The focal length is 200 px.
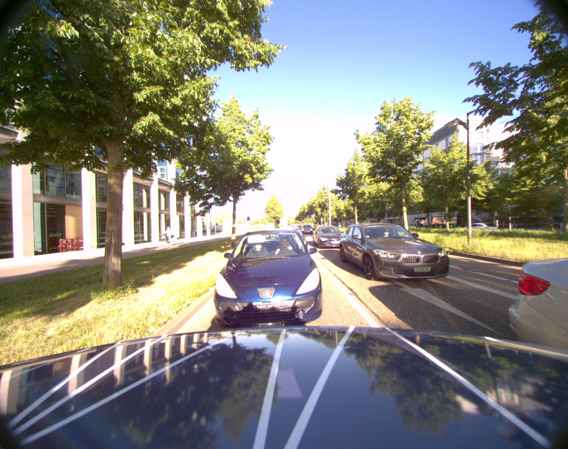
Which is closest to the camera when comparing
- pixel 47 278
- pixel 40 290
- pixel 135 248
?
pixel 40 290

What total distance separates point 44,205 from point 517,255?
27419mm

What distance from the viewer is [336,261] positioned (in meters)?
8.86

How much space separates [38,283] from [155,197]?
17.6 metres

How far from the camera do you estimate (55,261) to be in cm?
1040

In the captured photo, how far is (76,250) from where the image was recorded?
15405 millimetres

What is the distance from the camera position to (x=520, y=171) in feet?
54.4

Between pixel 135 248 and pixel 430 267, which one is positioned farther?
pixel 135 248

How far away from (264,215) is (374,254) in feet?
159

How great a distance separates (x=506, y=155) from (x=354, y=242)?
23.8 feet

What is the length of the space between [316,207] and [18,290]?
43193 mm

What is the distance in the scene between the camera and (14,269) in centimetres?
847

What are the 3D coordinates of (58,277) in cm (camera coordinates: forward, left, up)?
(726, 825, -185)

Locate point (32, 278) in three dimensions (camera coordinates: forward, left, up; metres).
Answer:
(7.18, 9.08, -1.84)

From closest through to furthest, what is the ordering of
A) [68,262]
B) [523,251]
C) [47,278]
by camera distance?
[47,278] < [523,251] < [68,262]

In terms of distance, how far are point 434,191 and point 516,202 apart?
9.09 m

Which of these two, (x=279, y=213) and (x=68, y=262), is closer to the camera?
(x=68, y=262)

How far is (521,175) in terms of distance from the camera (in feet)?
54.3

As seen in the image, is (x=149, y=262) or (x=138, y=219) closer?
(x=149, y=262)

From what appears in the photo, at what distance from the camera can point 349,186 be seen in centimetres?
2542

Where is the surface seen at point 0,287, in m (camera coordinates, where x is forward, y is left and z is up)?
(6.04, 8.62, -1.85)

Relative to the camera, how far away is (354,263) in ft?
20.7

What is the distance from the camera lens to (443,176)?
23094mm
